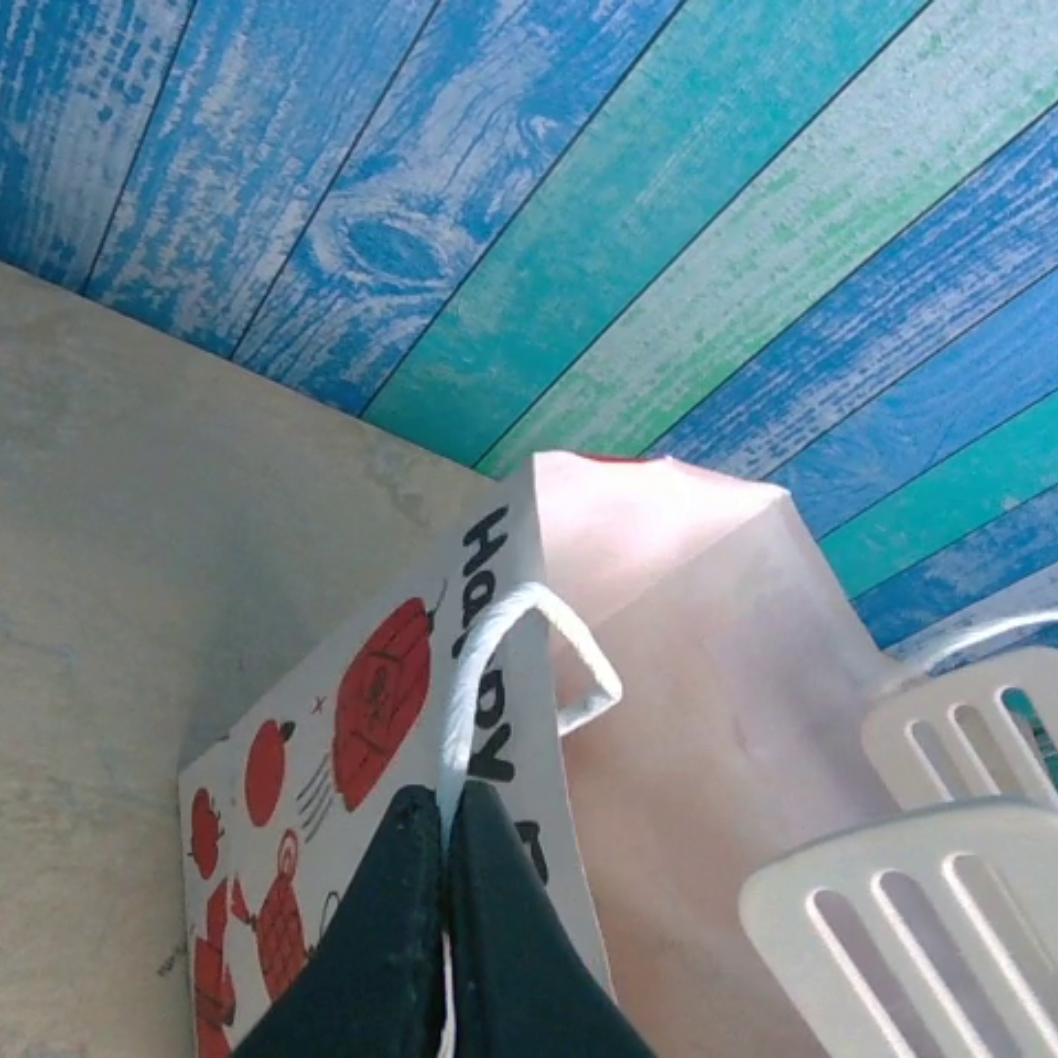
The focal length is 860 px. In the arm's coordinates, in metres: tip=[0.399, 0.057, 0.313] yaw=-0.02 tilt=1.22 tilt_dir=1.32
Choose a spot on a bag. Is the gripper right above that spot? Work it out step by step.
Bag: at (726, 761)
Going straight down, the gripper lands: below the image
Gap right in the image ≈ 0.163 m
Gap up in the image ≈ 0.080 m
Image right, in the arm's axes = (cos(yaw), sin(yaw)) = (cos(-0.02), sin(-0.02)) = (1.000, -0.020)
Image up, in the arm's axes = (-sin(yaw), cos(yaw)) = (0.020, 1.000)
Move = gap right × image right + gap up × image up = 0.163 × (1.000, -0.020) + 0.080 × (0.020, 1.000) = (0.165, 0.077) m
Goal = tip + move = (0.399, 0.057) + (0.165, 0.077) = (0.564, 0.134) m
Length of the move = √(0.165² + 0.077²) = 0.182 m
Lined up (within 0.02 m)? 0.182 ≥ 0.02, so no
